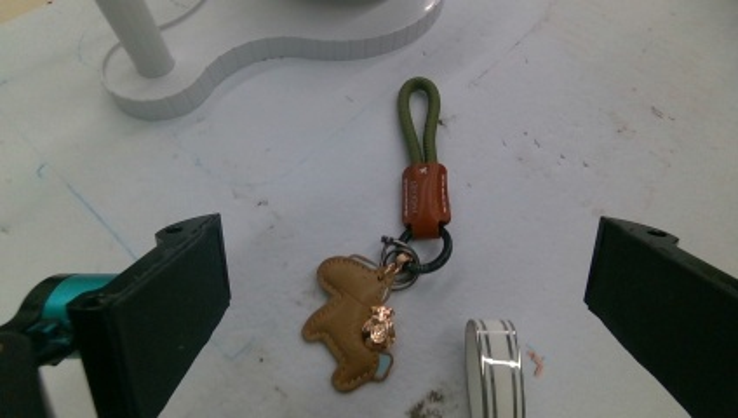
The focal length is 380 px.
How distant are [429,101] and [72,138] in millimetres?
201

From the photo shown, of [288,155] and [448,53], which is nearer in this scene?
[288,155]

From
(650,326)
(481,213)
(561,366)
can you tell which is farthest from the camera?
(481,213)

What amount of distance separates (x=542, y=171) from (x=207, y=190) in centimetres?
18.5

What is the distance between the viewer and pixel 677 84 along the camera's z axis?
0.258 metres

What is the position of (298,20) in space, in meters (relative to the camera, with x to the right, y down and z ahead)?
(-0.045, -0.120, 0.238)

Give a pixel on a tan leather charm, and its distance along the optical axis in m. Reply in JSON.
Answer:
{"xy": [348, 319], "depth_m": 0.167}

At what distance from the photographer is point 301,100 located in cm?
22.7

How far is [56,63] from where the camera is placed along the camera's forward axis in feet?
0.740

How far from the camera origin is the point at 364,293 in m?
0.171

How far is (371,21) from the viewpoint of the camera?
0.796ft

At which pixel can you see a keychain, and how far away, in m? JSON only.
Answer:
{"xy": [409, 253], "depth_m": 0.181}

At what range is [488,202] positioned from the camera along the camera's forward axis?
206 millimetres

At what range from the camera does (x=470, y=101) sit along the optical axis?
23.7cm

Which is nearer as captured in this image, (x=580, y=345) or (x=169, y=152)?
(x=580, y=345)

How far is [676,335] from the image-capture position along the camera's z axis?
0.073 meters

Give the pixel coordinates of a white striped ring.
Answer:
[495,366]

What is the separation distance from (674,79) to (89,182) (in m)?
0.370

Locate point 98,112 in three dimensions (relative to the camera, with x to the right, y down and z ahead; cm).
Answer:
(-15.4, -5.5, 21.2)

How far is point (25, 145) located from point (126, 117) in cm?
5.1
